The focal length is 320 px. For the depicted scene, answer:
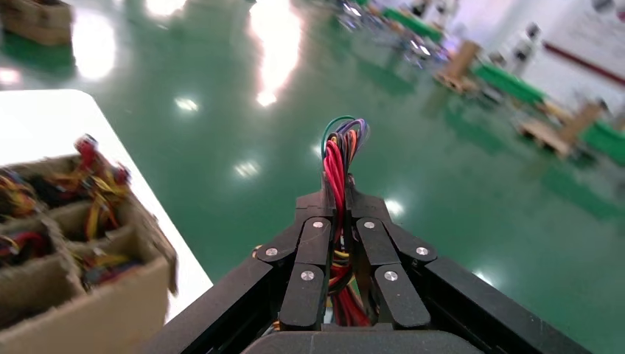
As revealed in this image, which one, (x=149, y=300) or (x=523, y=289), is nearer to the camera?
(x=149, y=300)

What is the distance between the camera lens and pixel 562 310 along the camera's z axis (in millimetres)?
2224

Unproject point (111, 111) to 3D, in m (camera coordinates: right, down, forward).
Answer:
(-1.336, -0.452, 2.098)

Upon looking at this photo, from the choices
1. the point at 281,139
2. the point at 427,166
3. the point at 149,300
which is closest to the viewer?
the point at 149,300

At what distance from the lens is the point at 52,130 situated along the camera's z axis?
862mm

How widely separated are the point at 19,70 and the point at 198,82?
1.147 metres

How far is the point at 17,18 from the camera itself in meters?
2.226

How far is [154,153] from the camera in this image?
1967mm

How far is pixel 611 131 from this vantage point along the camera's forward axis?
15.692 feet

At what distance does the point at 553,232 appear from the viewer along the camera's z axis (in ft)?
9.759

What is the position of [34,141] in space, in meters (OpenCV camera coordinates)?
(-0.718, -0.100, 0.815)

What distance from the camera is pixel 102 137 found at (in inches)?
36.51

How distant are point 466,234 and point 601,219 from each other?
2254mm

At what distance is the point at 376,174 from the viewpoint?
8.719 ft

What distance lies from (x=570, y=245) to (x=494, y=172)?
3.223 feet

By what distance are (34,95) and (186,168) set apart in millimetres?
1058

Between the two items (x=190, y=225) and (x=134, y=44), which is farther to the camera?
(x=134, y=44)

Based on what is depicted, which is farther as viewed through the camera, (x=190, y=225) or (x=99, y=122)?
(x=190, y=225)

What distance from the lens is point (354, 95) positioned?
368.4cm

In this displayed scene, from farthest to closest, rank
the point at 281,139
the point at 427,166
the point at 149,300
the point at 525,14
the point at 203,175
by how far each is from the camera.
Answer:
1. the point at 525,14
2. the point at 427,166
3. the point at 281,139
4. the point at 203,175
5. the point at 149,300

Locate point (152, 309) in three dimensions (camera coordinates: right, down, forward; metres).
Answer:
(-0.247, 0.196, 0.484)

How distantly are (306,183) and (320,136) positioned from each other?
67.8cm

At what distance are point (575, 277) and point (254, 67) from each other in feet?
11.244
